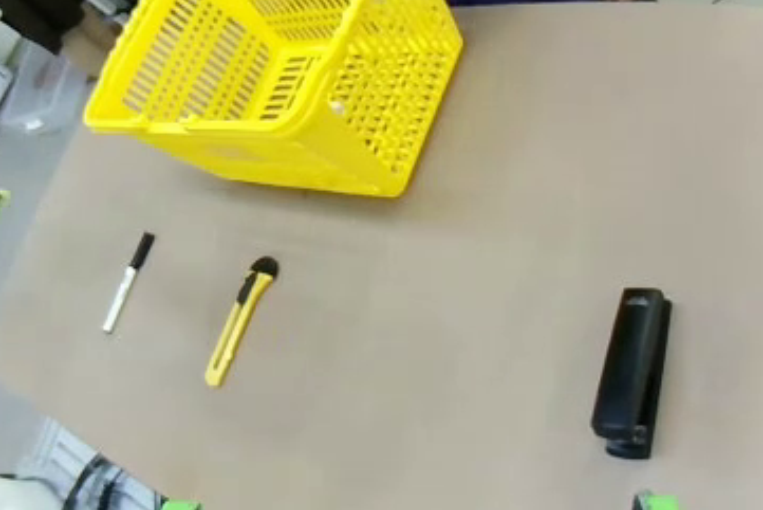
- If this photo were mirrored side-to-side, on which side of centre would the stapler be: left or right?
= left
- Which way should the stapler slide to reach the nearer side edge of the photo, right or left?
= right
